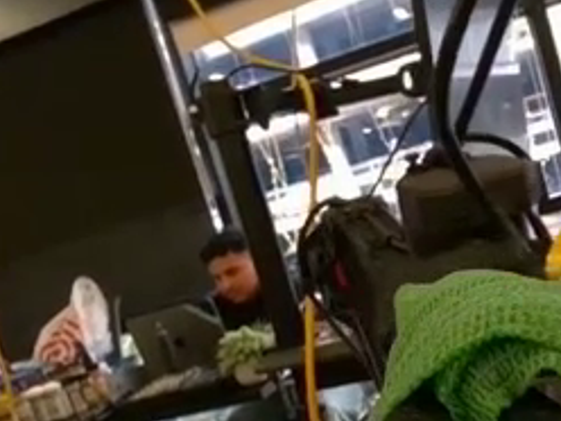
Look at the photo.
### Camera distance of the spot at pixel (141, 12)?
3.57 m

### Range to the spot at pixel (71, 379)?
2.37 m

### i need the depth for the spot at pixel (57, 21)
3.67 m

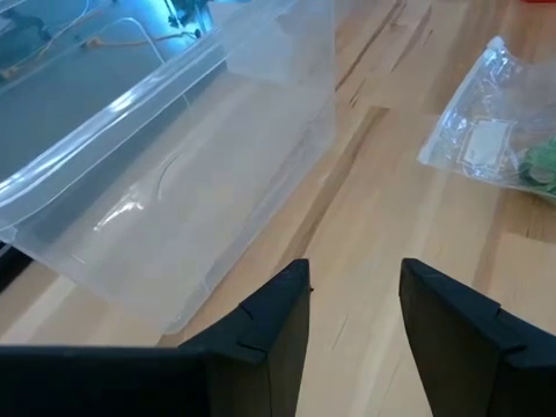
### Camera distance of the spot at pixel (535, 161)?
0.24 m

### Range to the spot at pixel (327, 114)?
0.30 m

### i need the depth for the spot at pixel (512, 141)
0.29 m

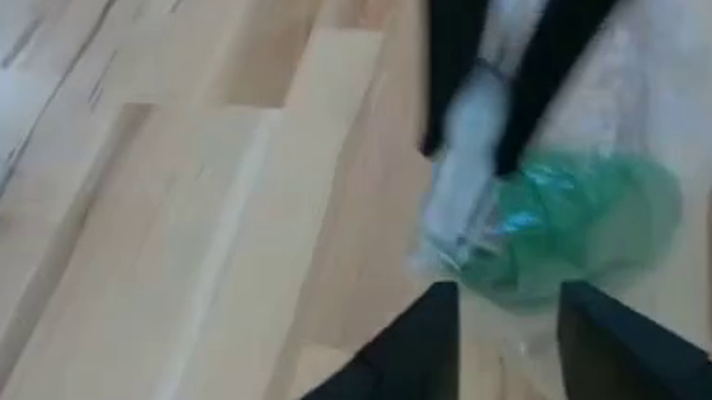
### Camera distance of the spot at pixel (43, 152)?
0.32 m

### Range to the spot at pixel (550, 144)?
0.26 m

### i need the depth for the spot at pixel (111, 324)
0.27 m

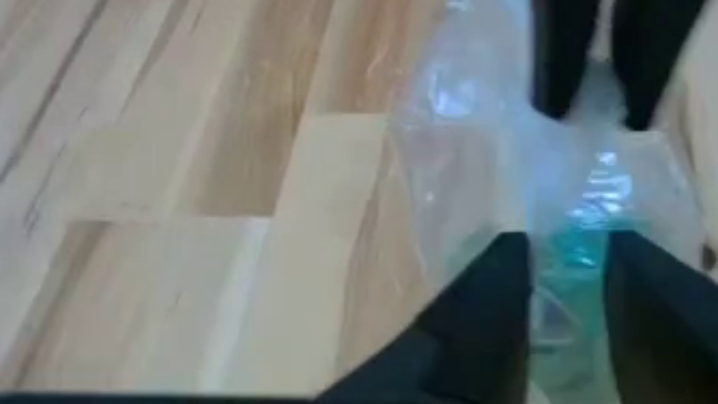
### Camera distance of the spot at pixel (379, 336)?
0.26 m

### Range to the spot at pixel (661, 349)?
0.07 m

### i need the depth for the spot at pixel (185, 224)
0.30 m

